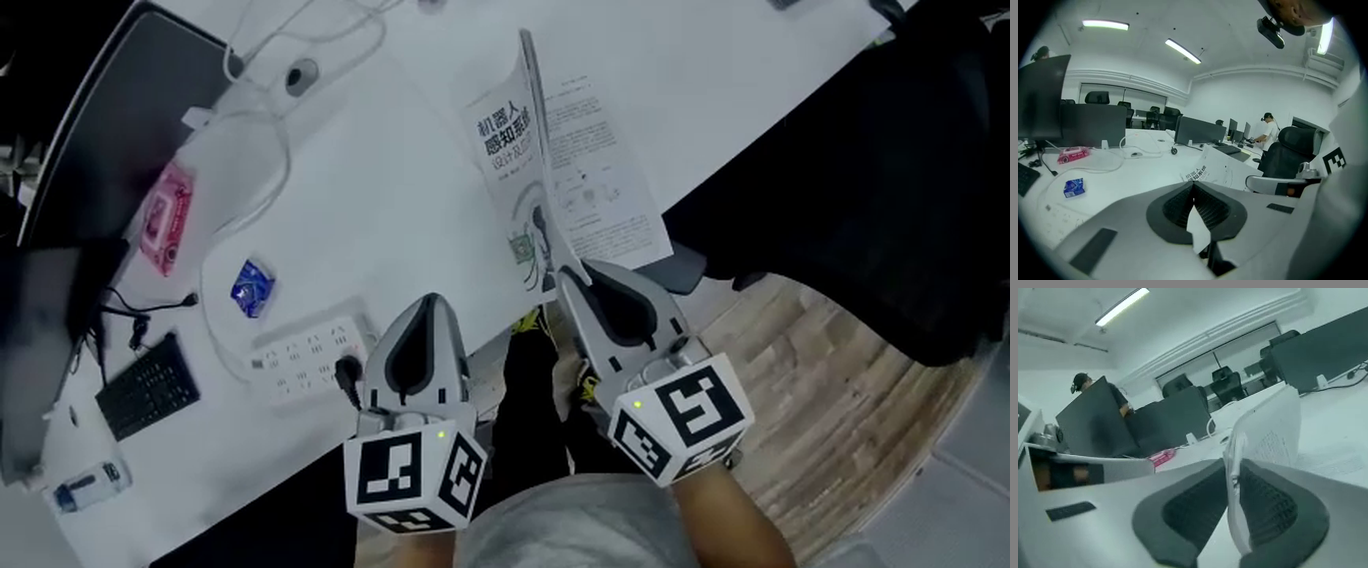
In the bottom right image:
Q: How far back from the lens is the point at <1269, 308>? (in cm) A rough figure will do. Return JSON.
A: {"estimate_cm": 227}
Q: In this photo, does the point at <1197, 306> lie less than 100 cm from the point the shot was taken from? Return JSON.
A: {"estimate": false}
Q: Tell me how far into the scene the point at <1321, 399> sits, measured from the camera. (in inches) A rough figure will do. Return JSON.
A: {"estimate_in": 16}
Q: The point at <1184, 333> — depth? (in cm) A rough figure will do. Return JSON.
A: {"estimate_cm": 297}
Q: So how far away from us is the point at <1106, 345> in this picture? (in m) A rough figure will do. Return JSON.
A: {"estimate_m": 3.72}
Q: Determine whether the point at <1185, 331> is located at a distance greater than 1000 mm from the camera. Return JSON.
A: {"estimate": true}
